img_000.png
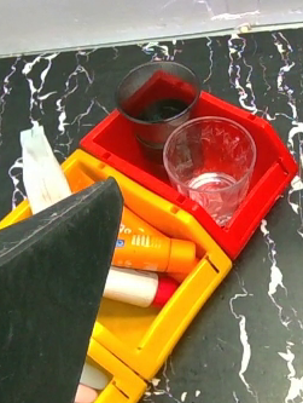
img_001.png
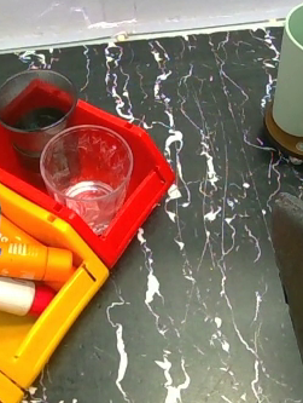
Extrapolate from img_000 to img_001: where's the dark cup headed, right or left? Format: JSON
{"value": "left"}
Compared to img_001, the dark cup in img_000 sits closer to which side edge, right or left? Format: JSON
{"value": "right"}
